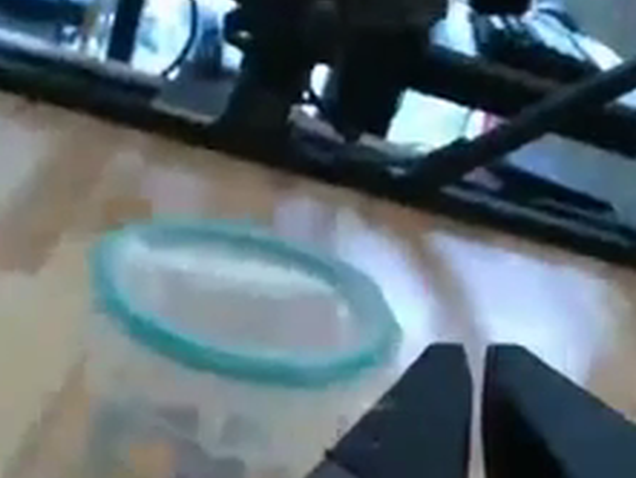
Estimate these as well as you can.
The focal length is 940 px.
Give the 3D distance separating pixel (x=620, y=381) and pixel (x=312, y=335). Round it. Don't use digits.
Thirty-two centimetres.
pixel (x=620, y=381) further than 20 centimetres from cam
Yes.
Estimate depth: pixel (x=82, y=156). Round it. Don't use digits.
Seventy centimetres.
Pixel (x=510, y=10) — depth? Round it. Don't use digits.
Sixty-two centimetres.
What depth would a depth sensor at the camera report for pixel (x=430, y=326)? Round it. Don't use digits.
Fifty-eight centimetres.
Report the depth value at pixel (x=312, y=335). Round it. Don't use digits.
Thirty-four centimetres.
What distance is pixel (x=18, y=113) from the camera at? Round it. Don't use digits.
Seventy-five centimetres.
